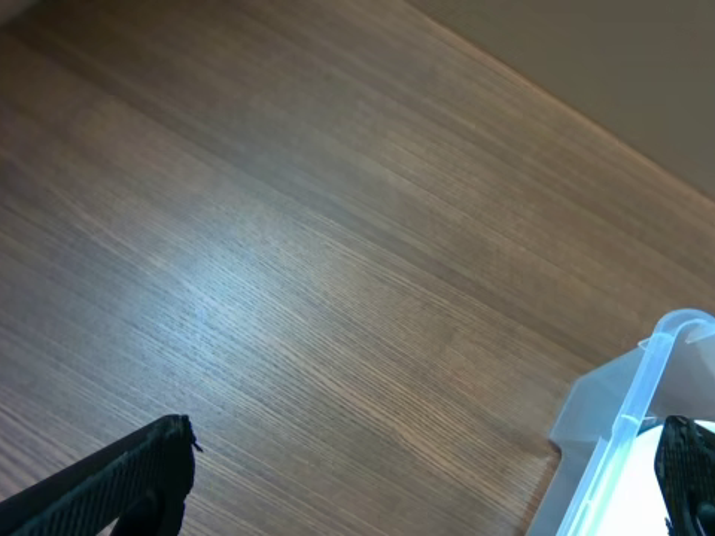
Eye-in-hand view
Lining my fingers up with the container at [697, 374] takes a sideways move of 0.184 m to the right.
In the gripper's forward direction, the gap from the tips to the container measures 0.194 m.
